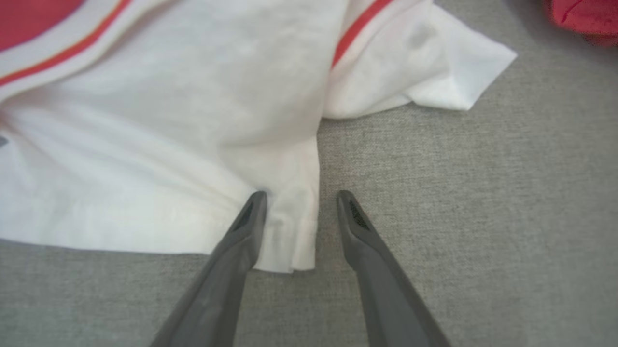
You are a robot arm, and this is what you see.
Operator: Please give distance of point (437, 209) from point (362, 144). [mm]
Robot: 41 mm
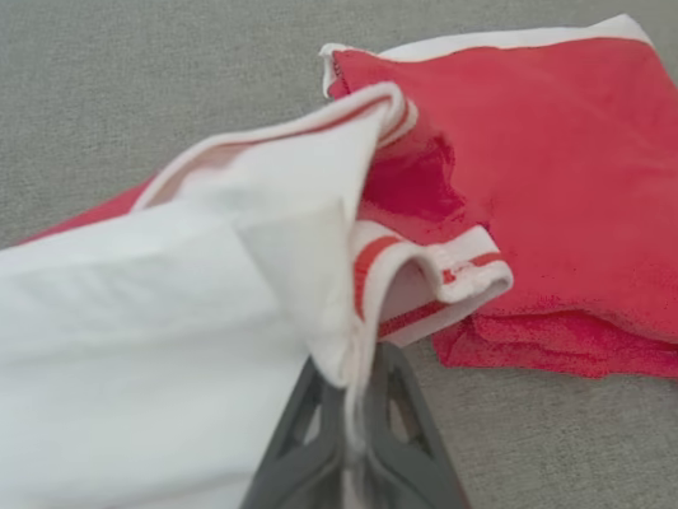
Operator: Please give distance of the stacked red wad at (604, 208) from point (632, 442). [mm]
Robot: 82 mm
